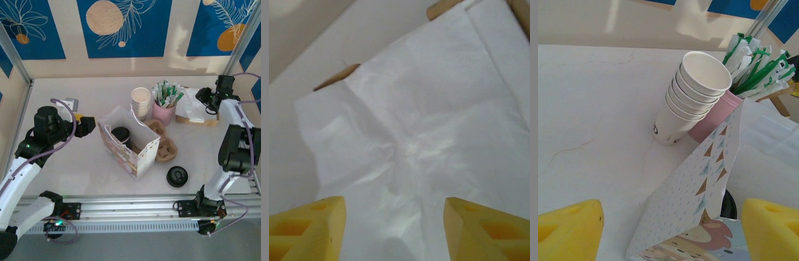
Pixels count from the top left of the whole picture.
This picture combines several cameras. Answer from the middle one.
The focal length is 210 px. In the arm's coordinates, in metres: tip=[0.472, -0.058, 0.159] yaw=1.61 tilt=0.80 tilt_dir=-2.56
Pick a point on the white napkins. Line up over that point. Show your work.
White napkins: pixel (436, 125)
Going straight down, the gripper lands at: (447, 191)
Offset right in the picture ≈ -0.007 m
Offset up in the picture ≈ 0.055 m
Picture right, in the arm's axes = (cos(yaw), sin(yaw)) = (cos(1.61), sin(1.61)) = (-0.039, 0.999)
Picture up, in the arm's axes = (-sin(yaw), cos(yaw)) = (-0.999, -0.039)
Move = offset right · picture right + offset up · picture up = -0.007 · (-0.039, 0.999) + 0.055 · (-0.999, -0.039) = (-0.055, -0.009) m
Goal = tip + move = (0.472, -0.058) + (-0.055, -0.009) = (0.417, -0.067) m
Length of the move = √((-0.055)² + (-0.009)²) = 0.056 m
Lined up before moving (within 0.02 m)? 0.056 ≥ 0.02, so no
